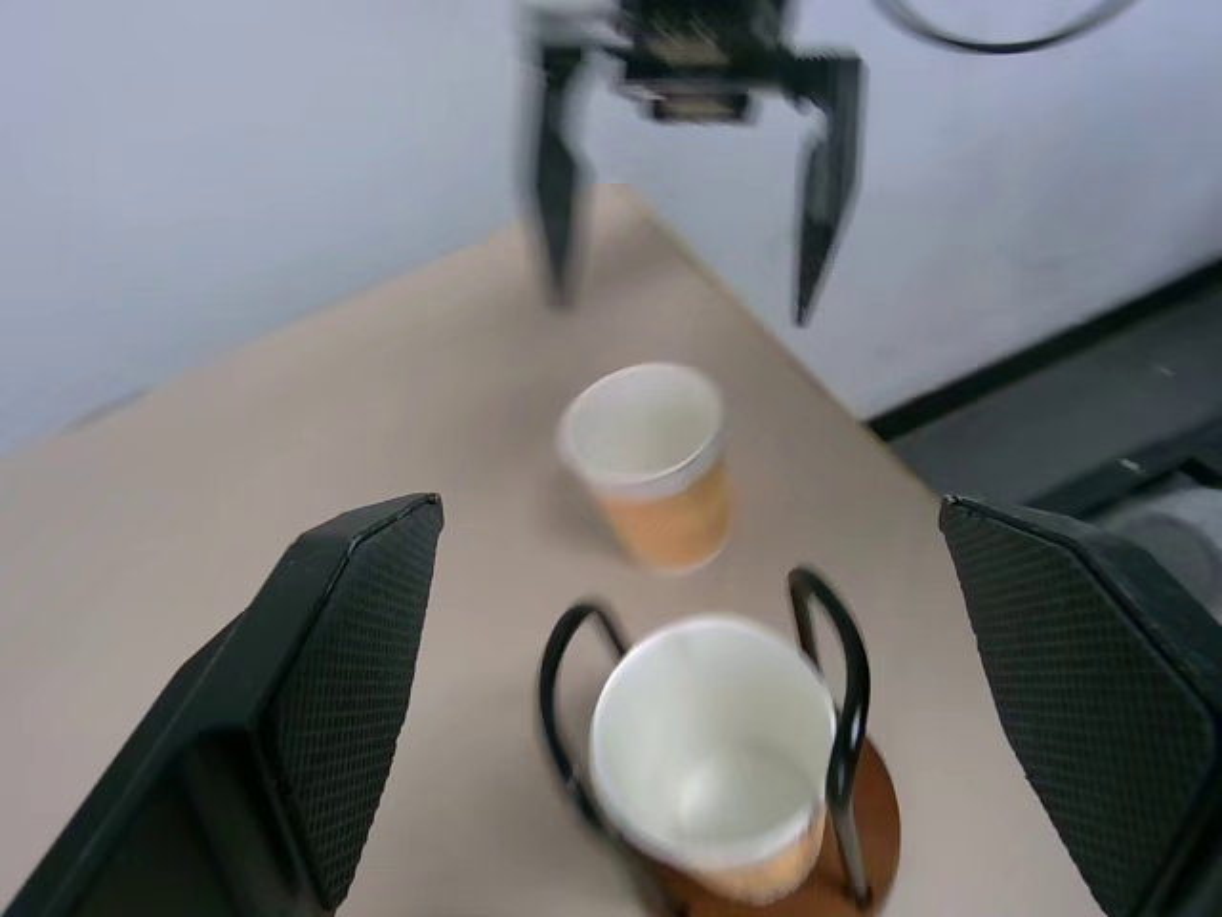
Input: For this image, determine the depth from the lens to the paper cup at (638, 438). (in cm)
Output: About 33.6cm.
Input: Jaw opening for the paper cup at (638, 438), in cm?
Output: It's about 6.2cm across.
